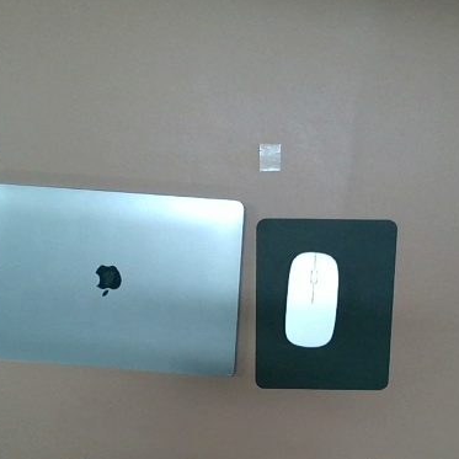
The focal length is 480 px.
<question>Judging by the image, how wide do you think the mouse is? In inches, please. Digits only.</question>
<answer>2.3</answer>
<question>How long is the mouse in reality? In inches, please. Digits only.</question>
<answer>4.5</answer>
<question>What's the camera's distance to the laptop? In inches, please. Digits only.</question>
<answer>22.2</answer>
